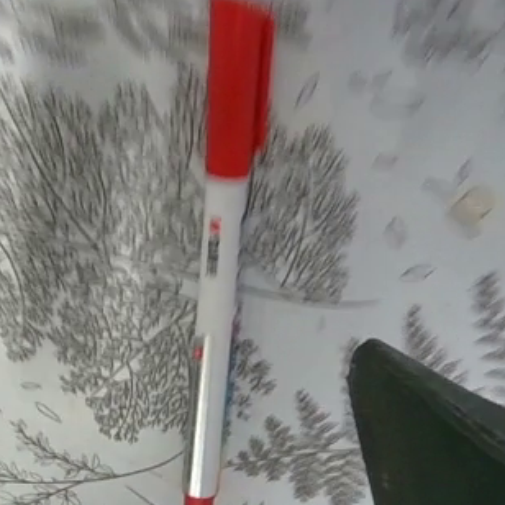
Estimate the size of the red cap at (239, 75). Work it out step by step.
Physical span ≈ 4.1 cm
Opposite edges: (235, 178), (242, 1)
Apparent span = √((242 - 235)² + (178 - 1)²) = 177 px
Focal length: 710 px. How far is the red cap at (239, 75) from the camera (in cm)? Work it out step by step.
Distance = focal length × physical span / apparent span = 710 × 4.1 / 177 = 16.4 cm
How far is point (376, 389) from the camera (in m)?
0.129
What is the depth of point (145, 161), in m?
0.182
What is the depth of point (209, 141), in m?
0.175
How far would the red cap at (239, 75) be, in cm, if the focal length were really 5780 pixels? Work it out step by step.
Distance = focal length × physical span / apparent span = 5780 × 4.1 / 177 = 133.9 cm
